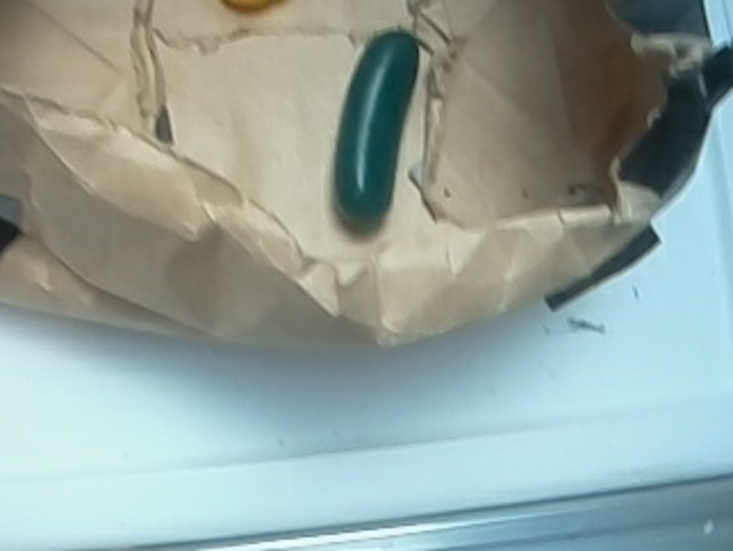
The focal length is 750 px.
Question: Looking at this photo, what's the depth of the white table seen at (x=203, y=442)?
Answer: 27.5 cm

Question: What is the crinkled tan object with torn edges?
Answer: It looks like a brown paper bag that has been torn open.

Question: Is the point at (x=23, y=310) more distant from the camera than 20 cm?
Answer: yes

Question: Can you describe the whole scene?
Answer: A crumpled, torn piece of brown paper, probably a bag, rests on a white surface. A glossy dark green, elongated object lies on the paper, and part of a yellow object shows at the top edge. There are some black pieces around the paper's edges and a grey metallic-looking strip along the bottom of the view.

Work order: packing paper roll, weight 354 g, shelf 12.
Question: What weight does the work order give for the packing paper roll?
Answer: The work order gives a weight of 354 g.

